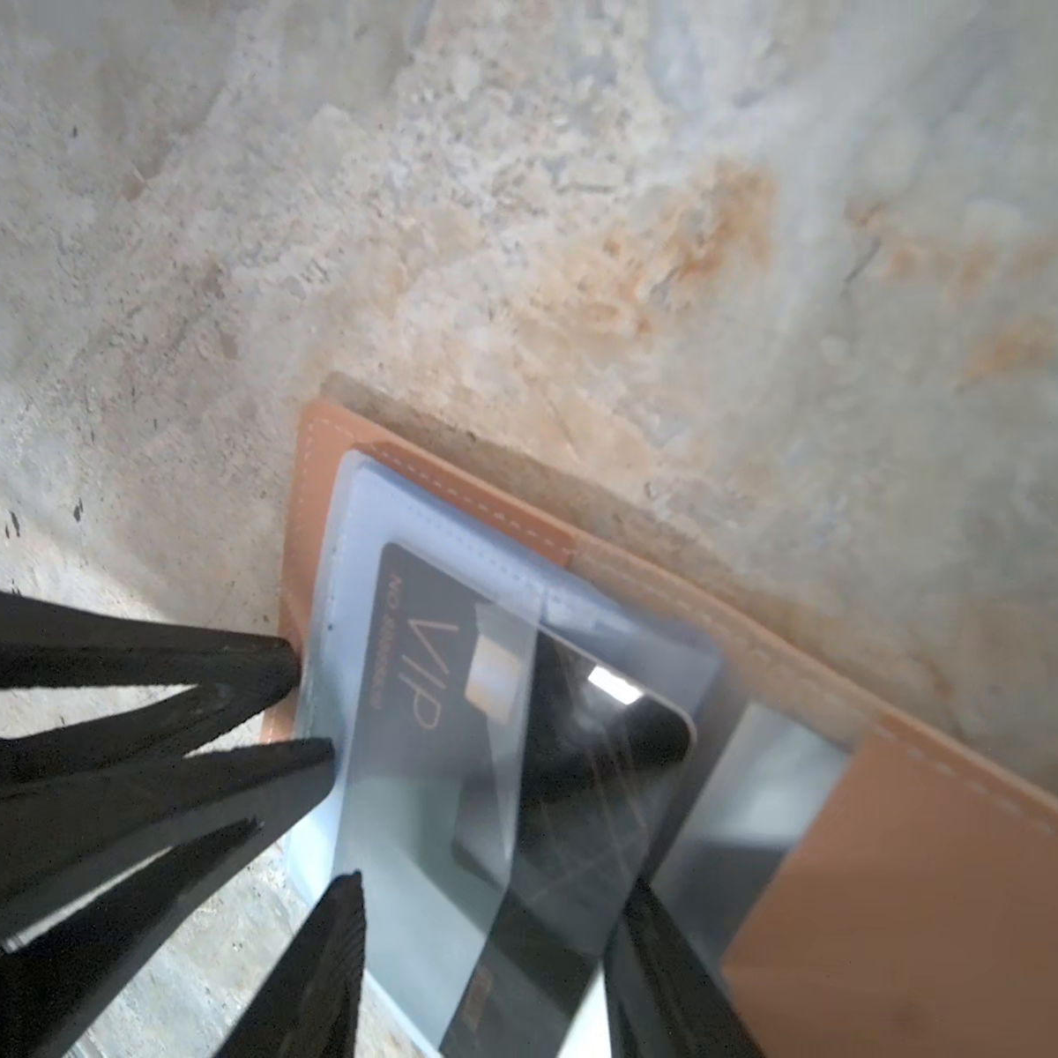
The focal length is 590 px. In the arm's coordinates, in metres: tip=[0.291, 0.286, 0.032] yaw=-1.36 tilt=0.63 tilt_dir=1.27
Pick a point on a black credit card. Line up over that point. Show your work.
Black credit card: pixel (427, 722)
Where the gripper would land: (531, 851)
Error right in the picture ≈ -0.024 m
Error up in the picture ≈ 0.017 m
Picture right, in the arm's axes = (cos(yaw), sin(yaw)) = (cos(-1.36), sin(-1.36)) = (0.209, -0.978)
Picture up, in the arm's axes = (-sin(yaw), cos(yaw)) = (0.978, 0.209)
Move = error right · picture right + error up · picture up = -0.024 · (0.209, -0.978) + 0.017 · (0.978, 0.209) = (0.012, 0.027) m
New position = tip + move = (0.291, 0.286) + (0.012, 0.027) = (0.303, 0.313) m
Distance to move = √(0.012² + 0.027²) = 0.030 m
Lined up before moving (within 0.02 m)? 0.030 ≥ 0.02, so no
